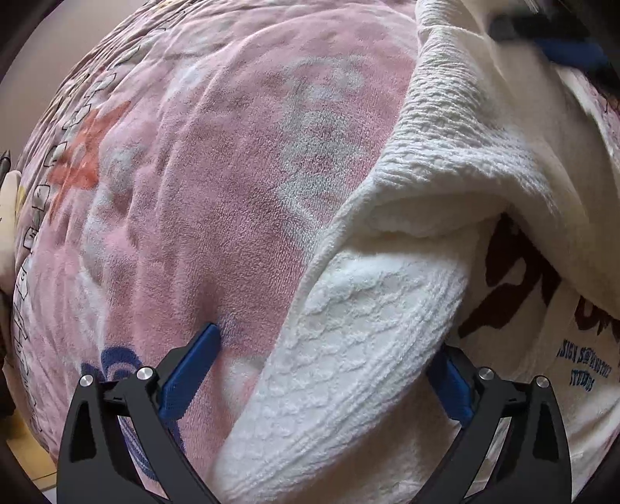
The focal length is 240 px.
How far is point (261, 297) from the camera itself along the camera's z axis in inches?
3.95

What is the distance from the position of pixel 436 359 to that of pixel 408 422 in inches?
1.39

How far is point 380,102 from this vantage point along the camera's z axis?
11.5 cm

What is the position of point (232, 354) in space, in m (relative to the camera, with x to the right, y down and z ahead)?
(-0.036, 0.044, 0.098)

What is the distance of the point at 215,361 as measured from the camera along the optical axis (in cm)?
9.7

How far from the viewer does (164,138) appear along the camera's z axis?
0.128 metres

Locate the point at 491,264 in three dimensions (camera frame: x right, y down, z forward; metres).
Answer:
(0.088, 0.003, 0.092)

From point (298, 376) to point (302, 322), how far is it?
0.020 meters

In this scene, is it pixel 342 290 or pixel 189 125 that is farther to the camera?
pixel 189 125

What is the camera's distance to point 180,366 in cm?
7.1

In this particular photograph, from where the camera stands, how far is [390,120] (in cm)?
11.4

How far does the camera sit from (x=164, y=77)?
0.485ft

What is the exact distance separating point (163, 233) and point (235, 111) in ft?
0.285

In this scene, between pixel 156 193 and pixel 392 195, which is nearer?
pixel 392 195

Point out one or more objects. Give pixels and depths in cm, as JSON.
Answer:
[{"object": "pink fleece blanket", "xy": [217, 186], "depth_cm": 11.4}]

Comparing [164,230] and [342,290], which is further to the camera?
[164,230]

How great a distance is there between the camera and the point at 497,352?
3.31 inches

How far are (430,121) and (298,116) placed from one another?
74 millimetres
